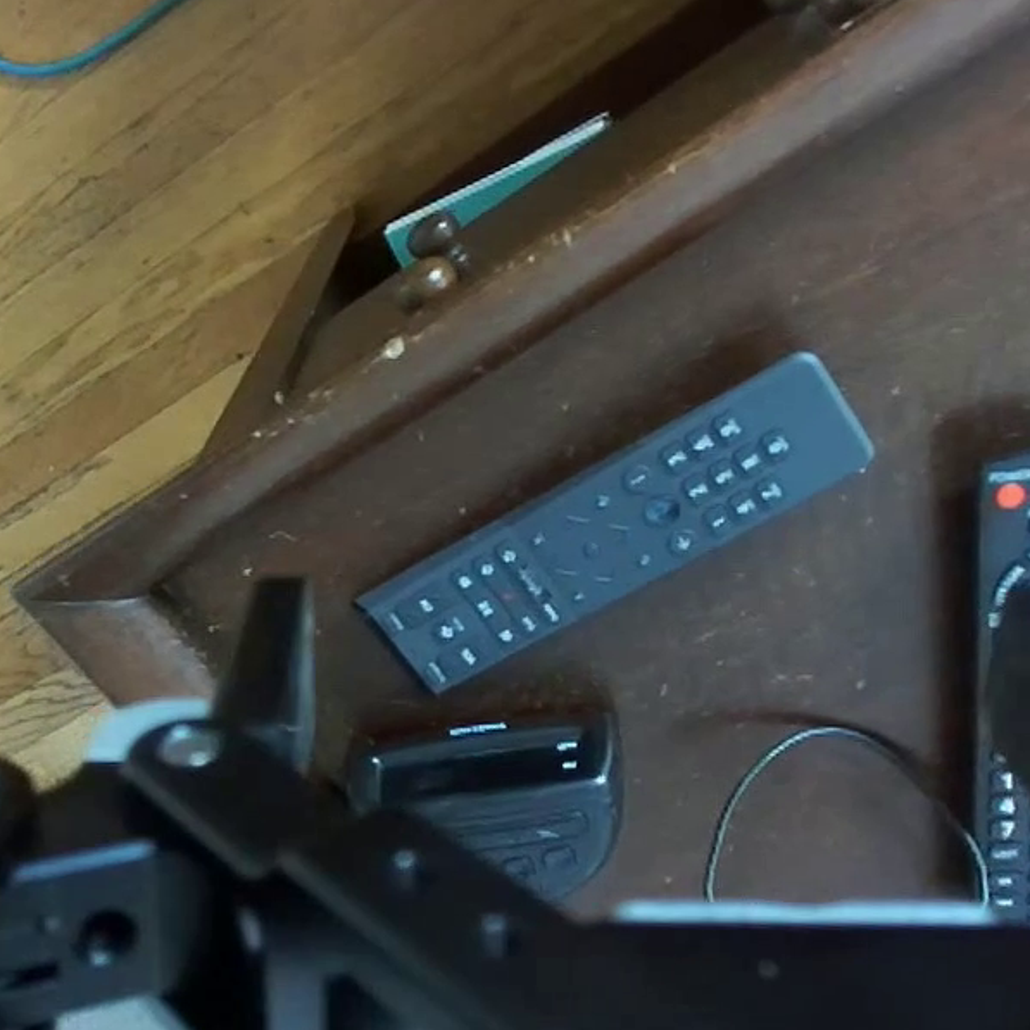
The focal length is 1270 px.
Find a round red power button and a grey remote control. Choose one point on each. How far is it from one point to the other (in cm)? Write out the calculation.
Round red power button: pixel (1011, 497), depth ≈ 39.9 cm
Grey remote control: pixel (615, 525), depth ≈ 41.3 cm
Difference across the image ≈ 12.3 cm
Depth difference = 41.3 − 39.9 = 1.4 cm
Total distance = √(difference across the image² + depth difference²) = √(12.3² + 1.4²) = 12.4 cm
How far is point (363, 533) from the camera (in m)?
0.444
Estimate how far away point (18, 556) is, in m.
1.244
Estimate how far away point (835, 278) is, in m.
0.399
